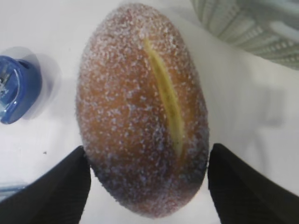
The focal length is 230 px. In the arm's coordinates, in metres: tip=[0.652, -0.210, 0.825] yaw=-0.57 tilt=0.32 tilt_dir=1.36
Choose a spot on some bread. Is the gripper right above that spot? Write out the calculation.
Bread: at (140, 107)
Spot straight below the gripper: (147, 150)
Error right in the picture ≈ -0.001 m
Error up in the picture ≈ 0.027 m
Picture right, in the arm's axes = (cos(yaw), sin(yaw)) = (cos(-0.57), sin(-0.57)) = (0.842, -0.540)
Picture up, in the arm's axes = (-sin(yaw), cos(yaw)) = (0.540, 0.842)
Move = error right × picture right + error up × picture up = -0.001 × (0.842, -0.540) + 0.027 × (0.540, 0.842) = (0.014, 0.023) m
Target = tip + move = (0.652, -0.210) + (0.014, 0.023) = (0.666, -0.187) m
Length of the move = √(0.014² + 0.023²) = 0.027 m
Lined up (within 0.02 m)? 0.027 ≥ 0.02, so no
